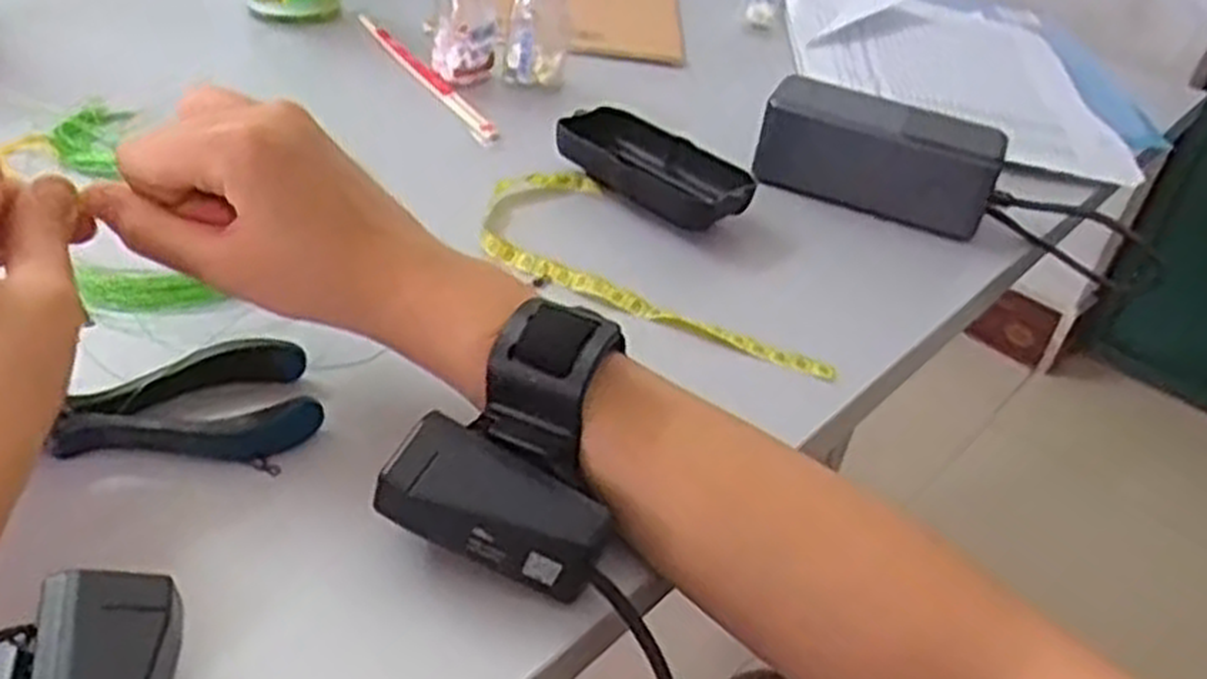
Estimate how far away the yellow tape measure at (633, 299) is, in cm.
46.2
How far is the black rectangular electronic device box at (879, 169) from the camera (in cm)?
53.7
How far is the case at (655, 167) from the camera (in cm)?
52.7
